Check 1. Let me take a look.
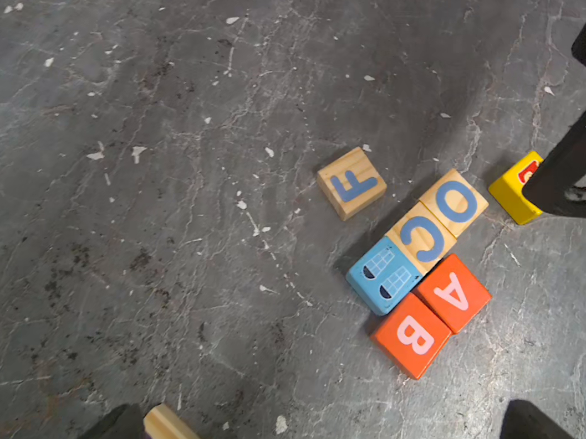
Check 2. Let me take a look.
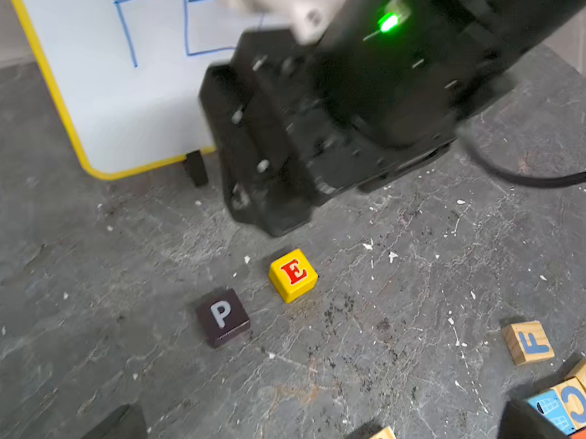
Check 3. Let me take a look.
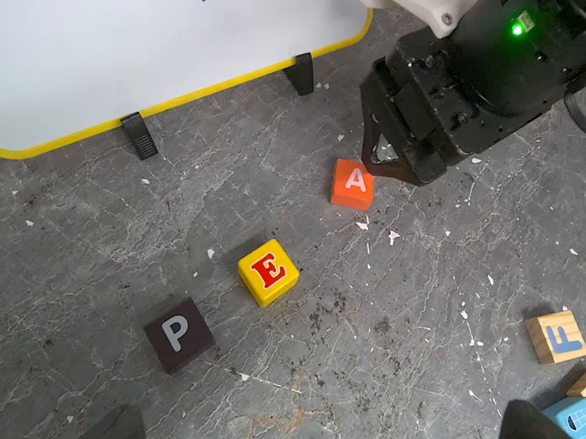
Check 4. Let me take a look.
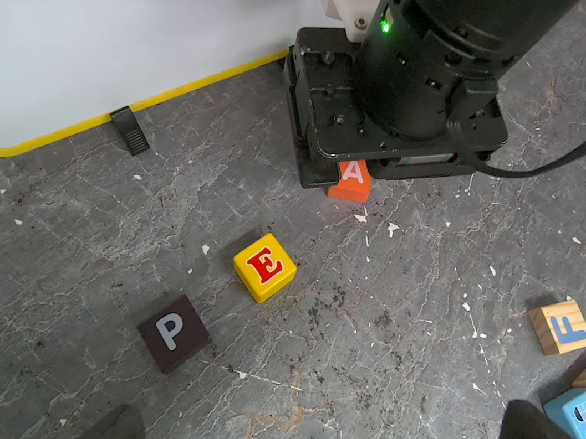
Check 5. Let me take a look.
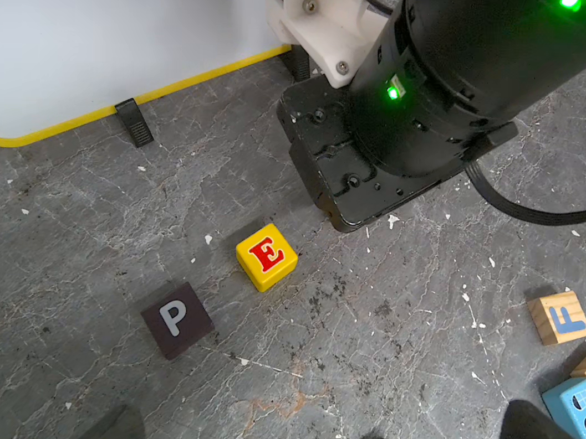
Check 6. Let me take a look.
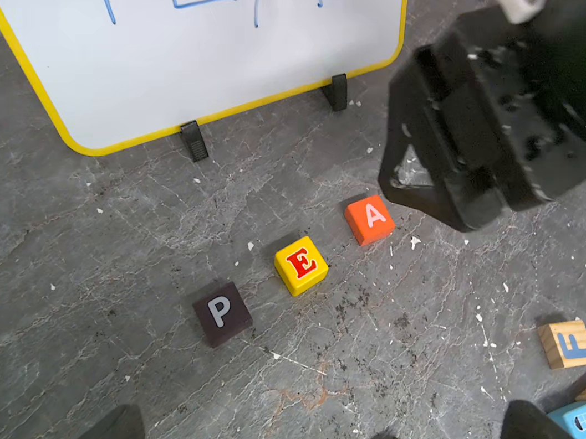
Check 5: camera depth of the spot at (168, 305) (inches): 8.7
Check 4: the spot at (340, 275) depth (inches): 9.9
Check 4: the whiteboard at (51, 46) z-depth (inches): 8.9
